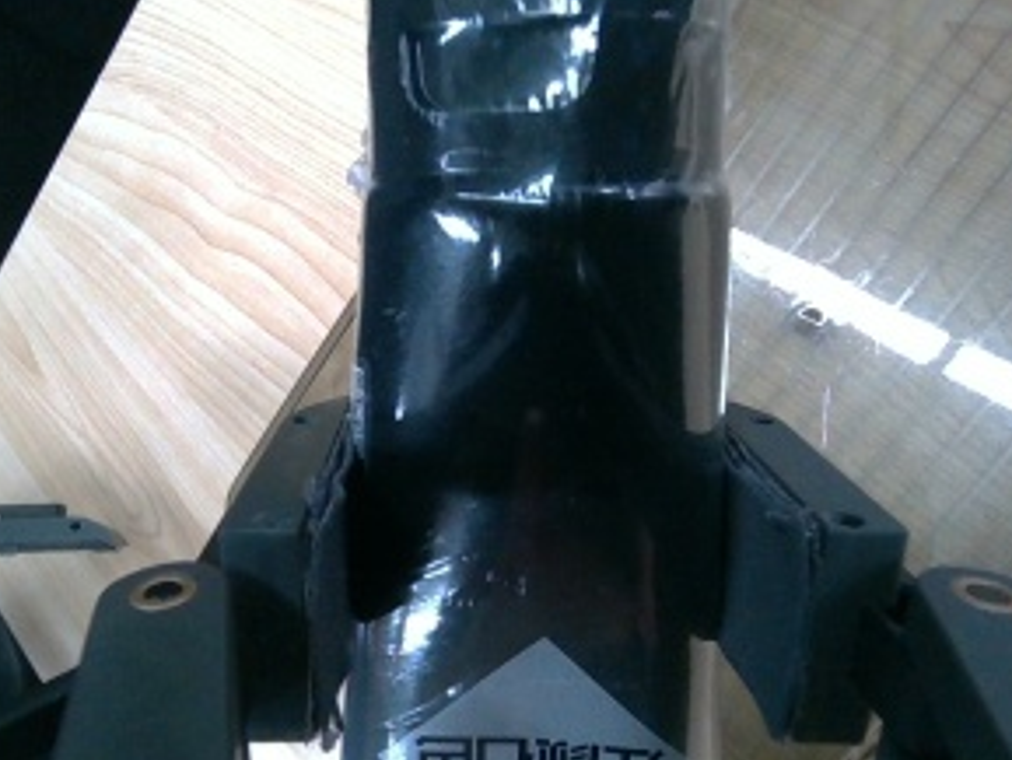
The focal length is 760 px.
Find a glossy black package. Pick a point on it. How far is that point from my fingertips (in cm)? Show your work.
Where the fingertips would meet: at (521, 456), depth ≈ 11.2 cm
Glossy black package: at (541, 362), depth ≈ 7.6 cm
Forward = object depth - fingertip depth = 7.6 - 11.2 = -3.6 cm
Right of the fingertips ≈ -0.1 cm
Down from the fingertips ≈ -1.1 cm
Distance = √(forward² + right² + down²) = √((-3.6)² + (-0.1)² + (-1.1)²) = 3.8 cm
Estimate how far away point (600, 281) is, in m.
0.074
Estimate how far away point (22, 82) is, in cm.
103.8
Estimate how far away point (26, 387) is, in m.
0.372
